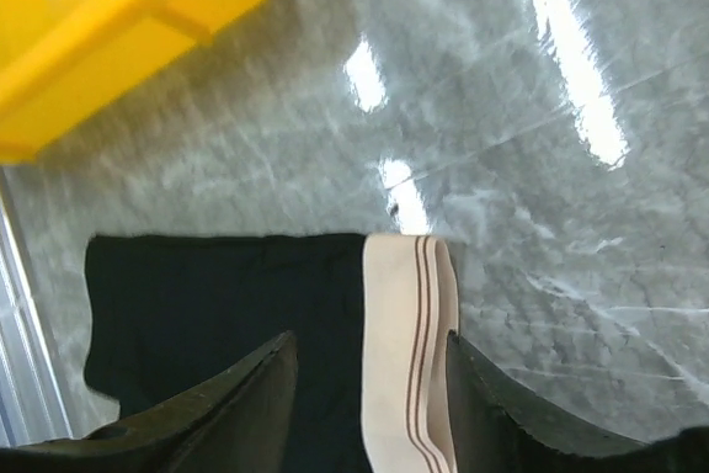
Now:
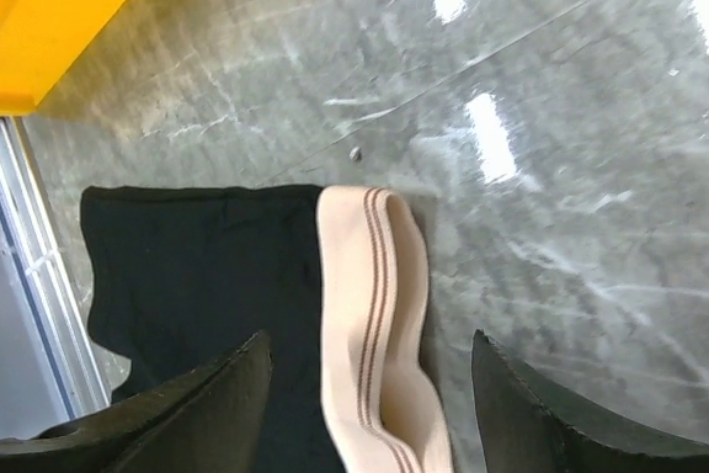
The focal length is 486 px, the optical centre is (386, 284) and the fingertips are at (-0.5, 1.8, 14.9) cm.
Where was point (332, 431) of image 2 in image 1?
[368, 449]
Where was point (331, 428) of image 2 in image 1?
[367, 446]
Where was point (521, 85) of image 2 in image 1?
[536, 160]
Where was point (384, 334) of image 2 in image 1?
[429, 357]
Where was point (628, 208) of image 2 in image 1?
[620, 250]
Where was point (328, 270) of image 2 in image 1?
[370, 305]
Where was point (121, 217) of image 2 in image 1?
[141, 263]
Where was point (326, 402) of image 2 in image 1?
[365, 421]
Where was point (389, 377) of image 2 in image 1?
[433, 393]
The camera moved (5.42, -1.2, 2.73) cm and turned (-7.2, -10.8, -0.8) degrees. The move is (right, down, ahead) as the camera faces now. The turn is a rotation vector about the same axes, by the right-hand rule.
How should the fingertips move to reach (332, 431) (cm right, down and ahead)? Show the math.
In image 1: (368, 449)
Lens distortion: small
With the camera's turn undone = (368, 449) rotated by (7.2, 10.8, 0.8) degrees = (458, 385)
Disparity in x = 458 - 332 = 126 px
Pixels from centre = 458 - 386 = 72 px
Depth = (focal length * move right - pixels from centre * move ahead) / disparity = (486 * 5.42 - 72 * 2.73) / 126 = (2634.12 - 196.56) / 126 = 2437.56 / 126 = 19.3 cm
Right of the camera = (x - centre x) * depth / focal length = (332 - 386) * 19.3 / 486 = -2.1 cm
Down from the camera = (y - centre y) * depth / focal length = (431 - 284) * 19.3 / 486 = 5.8 cm
Offset = (right, down, depth) - fingertips = (-2.1, 5.8, 19.3) - (-0.5, 1.8, 14.9) = (-1.6, 4.0, 4.4) cm
Between the fingers? no
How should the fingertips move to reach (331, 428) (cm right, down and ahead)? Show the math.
In image 1: (367, 446)
Lens distortion: small
With the camera's turn undone = (367, 446) rotated by (7.2, 10.8, 0.8) degrees = (457, 382)
Disparity in x = 457 - 331 = 126 px
Pixels from centre = 457 - 386 = 71 px
Depth = (focal length * move right - pixels from centre * move ahead) / disparity = (486 * 5.42 - 71 * 2.73) / 126 = (2634.12 - 193.83) / 126 = 2440.29 / 126 = 19.4 cm
Right of the camera = (x - centre x) * depth / focal length = (331 - 386) * 19.4 / 486 = -2.2 cm
Down from the camera = (y - centre y) * depth / focal length = (428 - 284) * 19.4 / 486 = 5.7 cm
Offset = (right, down, depth) - fingertips = (-2.2, 5.7, 19.4) - (-0.5, 1.8, 14.9) = (-1.7, 3.9, 4.5) cm
Between the fingers? no
